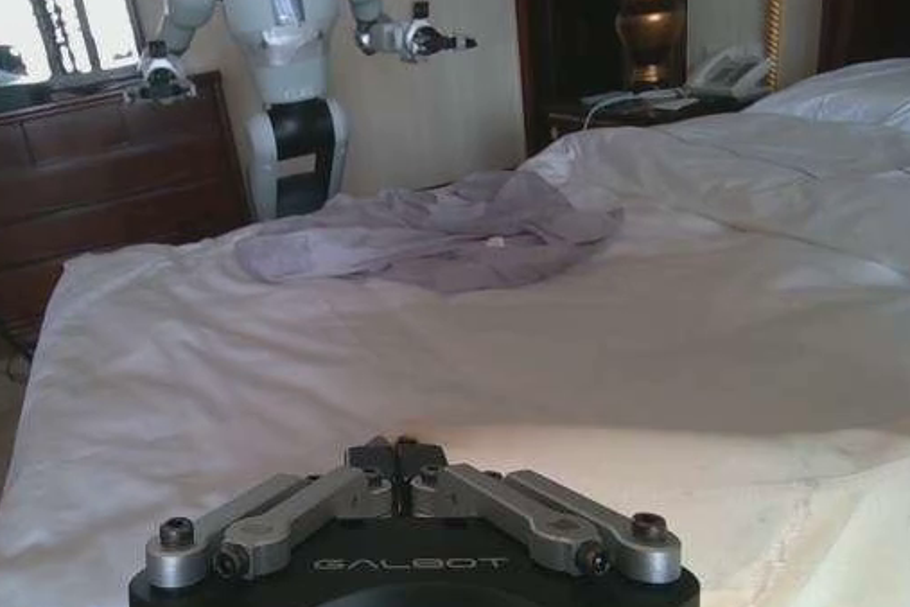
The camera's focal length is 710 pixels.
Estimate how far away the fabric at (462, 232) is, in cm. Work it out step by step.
Actual span ≈ 62.5 cm
Opposite edges: (238, 255), (620, 217)
Span in the image = √((620 - 238)² + (255 - 217)²) = 384 px
Distance from the camera = focal length · actual span / span in the image = 710 · 62.5 / 384 = 115.6 cm
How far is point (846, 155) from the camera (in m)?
1.142
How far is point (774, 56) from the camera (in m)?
2.171
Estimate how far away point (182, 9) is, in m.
1.685
